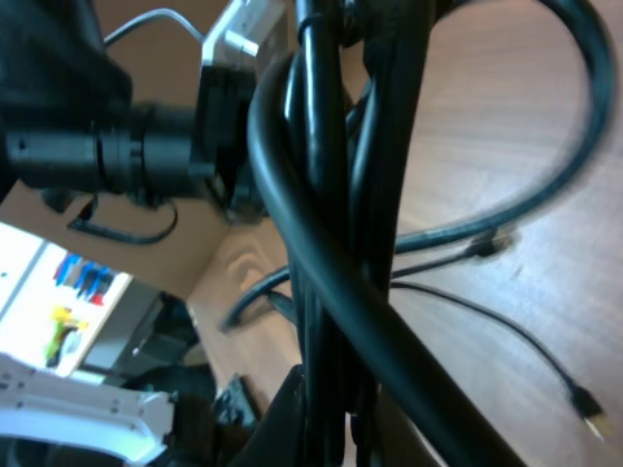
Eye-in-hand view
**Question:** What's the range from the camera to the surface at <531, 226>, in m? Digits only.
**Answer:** 0.430

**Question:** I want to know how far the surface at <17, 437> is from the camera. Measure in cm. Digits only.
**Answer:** 41.2

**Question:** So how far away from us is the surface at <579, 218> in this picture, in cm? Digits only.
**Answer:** 39.3

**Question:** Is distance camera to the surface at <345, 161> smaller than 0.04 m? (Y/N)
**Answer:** N

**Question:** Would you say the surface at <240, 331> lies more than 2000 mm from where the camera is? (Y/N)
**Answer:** N

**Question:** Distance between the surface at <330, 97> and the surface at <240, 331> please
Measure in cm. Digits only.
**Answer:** 76.4

